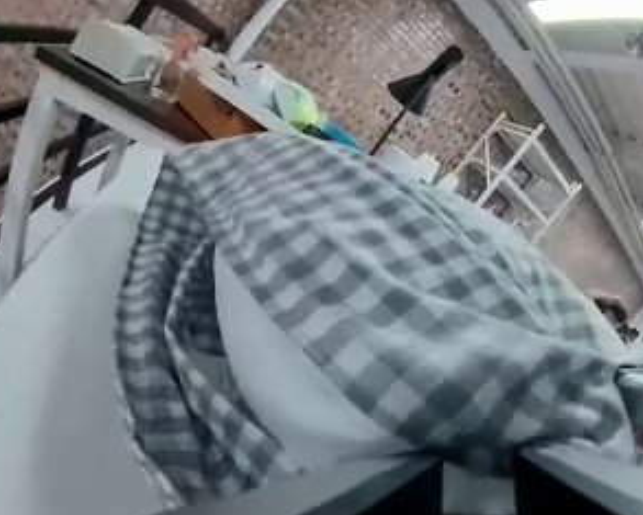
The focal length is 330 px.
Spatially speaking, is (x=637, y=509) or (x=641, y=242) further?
(x=641, y=242)

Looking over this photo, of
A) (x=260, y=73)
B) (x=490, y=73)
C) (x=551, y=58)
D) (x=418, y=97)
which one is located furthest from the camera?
(x=490, y=73)

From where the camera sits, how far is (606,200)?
3382 mm

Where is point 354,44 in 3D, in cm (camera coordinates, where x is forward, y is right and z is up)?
(253.9, 14.5, 171.0)

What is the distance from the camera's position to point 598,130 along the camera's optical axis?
2.46 m

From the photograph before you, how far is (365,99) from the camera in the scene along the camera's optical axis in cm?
274.9

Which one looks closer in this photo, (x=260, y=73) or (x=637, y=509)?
(x=637, y=509)

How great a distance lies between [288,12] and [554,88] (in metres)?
2.59

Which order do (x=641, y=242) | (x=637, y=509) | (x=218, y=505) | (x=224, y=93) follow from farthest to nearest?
(x=641, y=242) > (x=224, y=93) > (x=218, y=505) > (x=637, y=509)

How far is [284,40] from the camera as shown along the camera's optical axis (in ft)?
8.18

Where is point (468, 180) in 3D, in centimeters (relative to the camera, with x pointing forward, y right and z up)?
(314.5, 144.0, 82.6)

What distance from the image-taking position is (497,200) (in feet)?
10.80

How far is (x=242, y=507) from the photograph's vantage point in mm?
75

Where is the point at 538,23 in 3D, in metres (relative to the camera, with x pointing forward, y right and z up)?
(1.977, 1.501, 1.967)

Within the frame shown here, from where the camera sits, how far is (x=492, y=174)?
8.844 feet

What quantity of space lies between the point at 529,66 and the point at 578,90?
564 mm

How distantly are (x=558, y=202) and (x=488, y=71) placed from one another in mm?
1784

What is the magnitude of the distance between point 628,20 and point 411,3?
5.717 feet

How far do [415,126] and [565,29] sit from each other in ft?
5.47

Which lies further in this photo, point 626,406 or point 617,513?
point 626,406

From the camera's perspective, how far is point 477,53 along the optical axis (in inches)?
102.26

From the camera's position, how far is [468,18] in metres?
2.44

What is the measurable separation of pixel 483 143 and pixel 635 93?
1.59 meters
